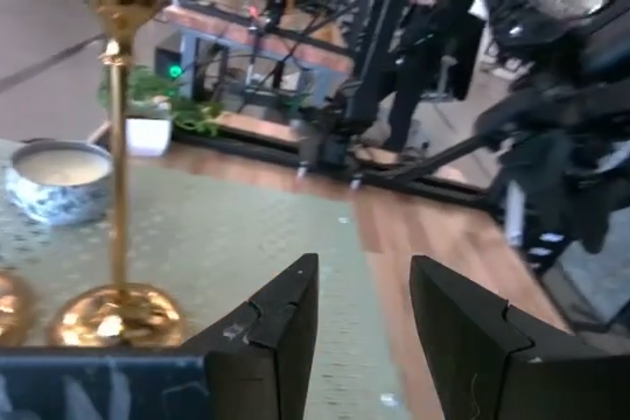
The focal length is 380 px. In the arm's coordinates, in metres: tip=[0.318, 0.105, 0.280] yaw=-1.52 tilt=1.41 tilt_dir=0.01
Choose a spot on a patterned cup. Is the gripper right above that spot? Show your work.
Patterned cup: pixel (58, 173)
Spot straight below the gripper: below the image
Error right in the image ≈ -0.179 m
Error up in the image ≈ 0.142 m
Image right, in the arm's axes = (cos(yaw), sin(yaw)) = (cos(-1.52), sin(-1.52)) = (0.051, -0.999)
Image up, in the arm's axes = (-sin(yaw), cos(yaw)) = (0.999, 0.051)
Move = error right × image right + error up × image up = -0.179 × (0.051, -0.999) + 0.142 × (0.999, 0.051) = (0.133, 0.186) m
New position = tip + move = (0.318, 0.105) + (0.133, 0.186) = (0.451, 0.291) m
Distance to move = √(0.133² + 0.186²) = 0.229 m
Lined up (within 0.02 m)? 0.229 ≥ 0.02, so no
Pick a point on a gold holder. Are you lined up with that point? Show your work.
Gold holder: pixel (124, 314)
Spot straight below the gripper: below the image
Error right in the image ≈ -0.099 m
Error up in the image ≈ 0.058 m
Image right, in the arm's axes = (cos(yaw), sin(yaw)) = (cos(-1.52), sin(-1.52)) = (0.051, -0.999)
Image up, in the arm's axes = (-sin(yaw), cos(yaw)) = (0.999, 0.051)
Move = error right × image right + error up × image up = -0.099 × (0.051, -0.999) + 0.058 × (0.999, 0.051) = (0.053, 0.102) m
New position = tip + move = (0.318, 0.105) + (0.053, 0.102) = (0.371, 0.207) m
Distance to move = √(0.053² + 0.102²) = 0.115 m
Lined up (within 0.02 m)? 0.115 ≥ 0.02, so no
